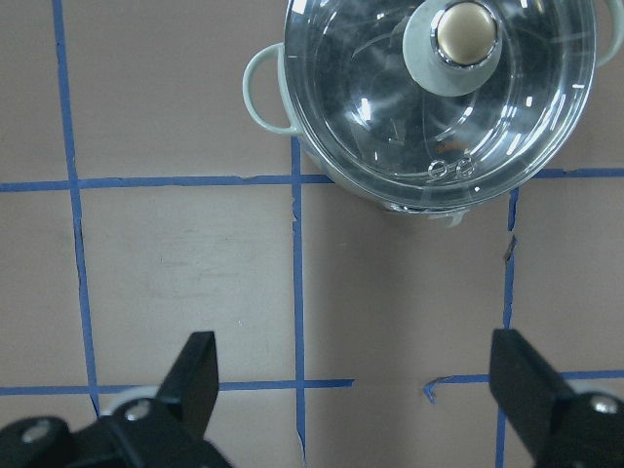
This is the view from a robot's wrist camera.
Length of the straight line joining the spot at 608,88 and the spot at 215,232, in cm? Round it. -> approx 44 centimeters
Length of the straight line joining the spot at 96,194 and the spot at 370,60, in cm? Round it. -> approx 31 centimeters
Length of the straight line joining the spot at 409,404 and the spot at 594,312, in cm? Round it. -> approx 23 centimeters
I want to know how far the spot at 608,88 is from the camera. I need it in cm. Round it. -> 47 centimeters from the camera.
